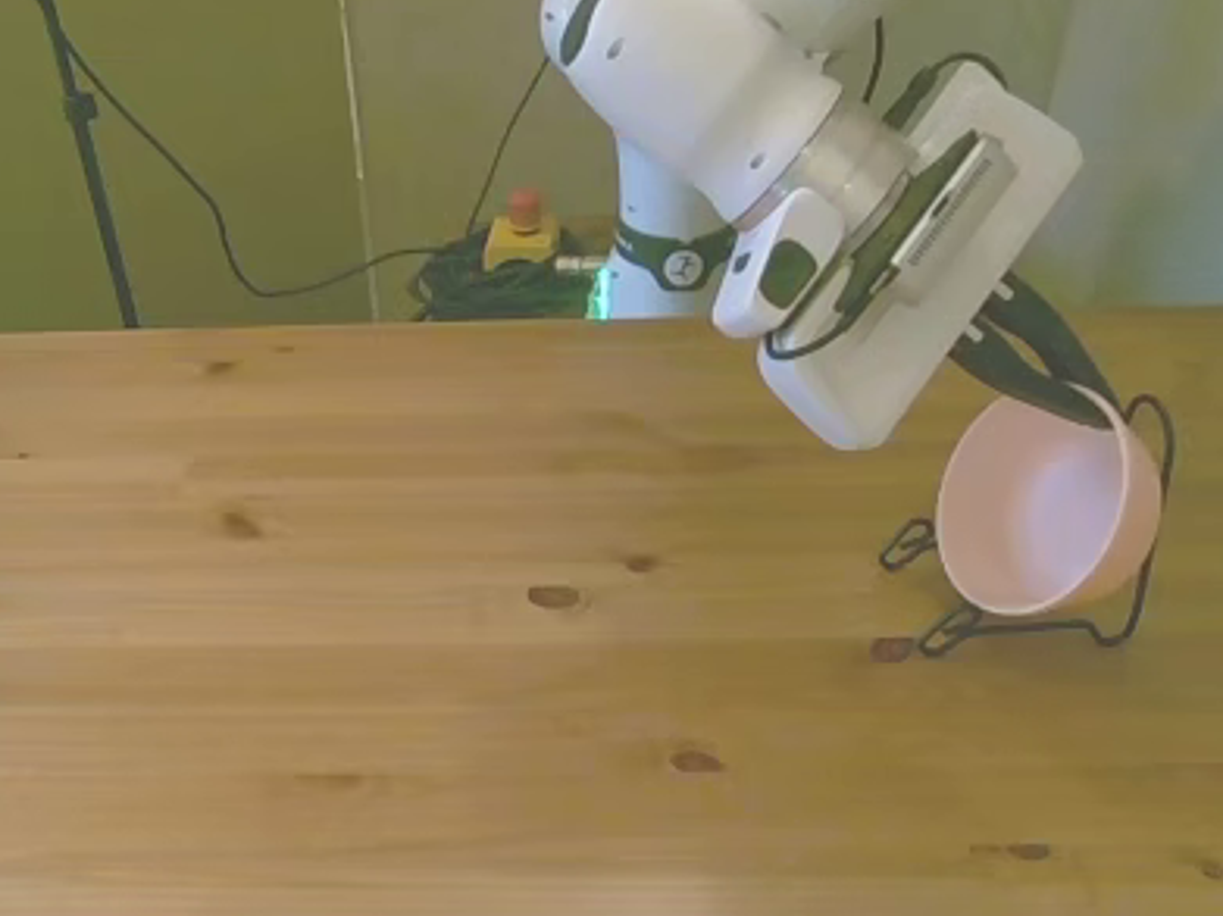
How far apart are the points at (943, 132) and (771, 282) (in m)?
0.123
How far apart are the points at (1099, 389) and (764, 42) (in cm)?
24.7
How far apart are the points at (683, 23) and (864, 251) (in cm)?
14.2
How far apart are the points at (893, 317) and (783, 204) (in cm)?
8.1
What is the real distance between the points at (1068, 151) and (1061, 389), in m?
0.120
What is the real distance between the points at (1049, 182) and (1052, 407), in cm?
11.5
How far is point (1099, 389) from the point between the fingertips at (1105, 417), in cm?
2.1
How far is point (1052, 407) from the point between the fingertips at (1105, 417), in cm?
2.9
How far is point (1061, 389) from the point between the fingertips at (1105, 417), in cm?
3.5
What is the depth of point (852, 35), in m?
0.625
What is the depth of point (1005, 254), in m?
0.621
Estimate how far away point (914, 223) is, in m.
0.619
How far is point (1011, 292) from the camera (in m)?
0.627
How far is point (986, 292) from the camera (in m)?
0.622
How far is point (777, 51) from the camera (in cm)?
59.6
